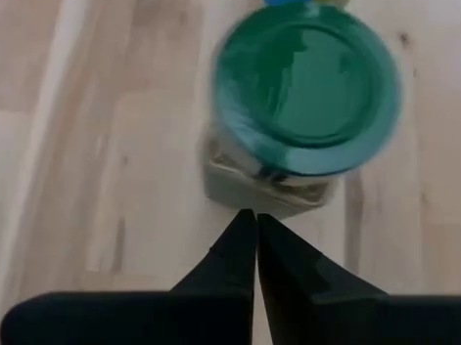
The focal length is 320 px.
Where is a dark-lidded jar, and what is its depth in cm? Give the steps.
Position in the image: (306, 97)
Endpoints: (211, 96), (395, 119)
Size in the image = sqrt((395 - 211)^2 + (119 - 96)^2) = 185 px
Actual size ≈ 4.3 cm
Distance = focal length * actual size / size in the image = 320 * 4.3 / 185 = 7.4 cm
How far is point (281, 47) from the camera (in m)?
0.075
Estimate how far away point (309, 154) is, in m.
0.070
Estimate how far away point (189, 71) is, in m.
0.189
